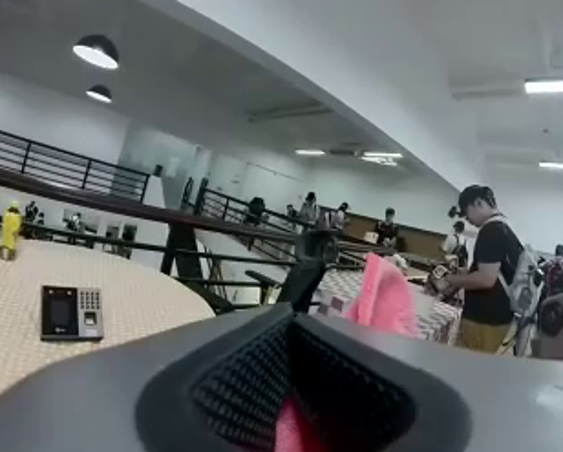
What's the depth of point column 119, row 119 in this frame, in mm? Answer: 6469 mm from the camera.
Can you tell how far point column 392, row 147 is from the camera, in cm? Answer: Somewhere near 316.8 cm.
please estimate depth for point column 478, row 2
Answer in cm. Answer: Around 202.8 cm.
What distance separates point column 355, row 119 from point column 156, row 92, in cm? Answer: Best guess: 586.9 cm.
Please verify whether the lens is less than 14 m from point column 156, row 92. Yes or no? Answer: Yes
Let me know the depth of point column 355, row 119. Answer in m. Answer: Its depth is about 2.611 m.
